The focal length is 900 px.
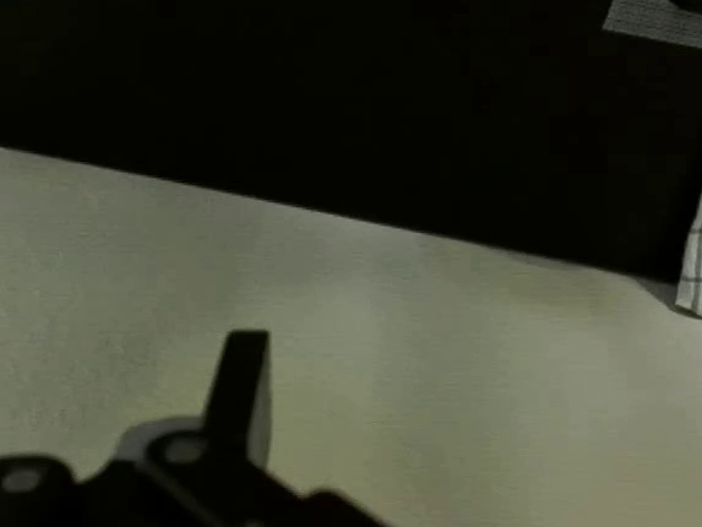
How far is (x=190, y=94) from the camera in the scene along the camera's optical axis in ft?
1.990

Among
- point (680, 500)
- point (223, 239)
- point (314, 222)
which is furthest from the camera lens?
point (314, 222)

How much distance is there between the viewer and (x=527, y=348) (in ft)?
1.850

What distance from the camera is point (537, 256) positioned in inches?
26.37

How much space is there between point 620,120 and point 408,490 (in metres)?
0.315

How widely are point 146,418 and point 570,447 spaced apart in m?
0.226

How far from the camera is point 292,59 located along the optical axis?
59.4 cm

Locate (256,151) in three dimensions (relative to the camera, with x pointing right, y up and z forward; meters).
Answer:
(-0.066, 0.078, 0.628)

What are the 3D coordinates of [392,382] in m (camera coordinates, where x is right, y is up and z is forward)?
(0.023, -0.067, 0.503)

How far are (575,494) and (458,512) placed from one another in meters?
0.069

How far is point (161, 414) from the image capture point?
44.4 centimetres

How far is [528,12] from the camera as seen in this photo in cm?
57.6

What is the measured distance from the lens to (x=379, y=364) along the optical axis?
517mm

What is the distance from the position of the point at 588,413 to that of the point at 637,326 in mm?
123

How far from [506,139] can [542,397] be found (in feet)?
0.624

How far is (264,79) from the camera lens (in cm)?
60.1

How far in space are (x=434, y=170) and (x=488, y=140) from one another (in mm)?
43

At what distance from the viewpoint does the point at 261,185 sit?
641 mm

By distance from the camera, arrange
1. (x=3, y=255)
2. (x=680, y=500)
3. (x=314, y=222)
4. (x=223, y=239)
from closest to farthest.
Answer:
(x=680, y=500), (x=3, y=255), (x=223, y=239), (x=314, y=222)

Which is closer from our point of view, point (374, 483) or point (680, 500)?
point (374, 483)

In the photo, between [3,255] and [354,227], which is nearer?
[3,255]

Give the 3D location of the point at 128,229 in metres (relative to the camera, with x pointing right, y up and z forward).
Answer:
(-0.144, 0.022, 0.580)

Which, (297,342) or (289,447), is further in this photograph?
(297,342)
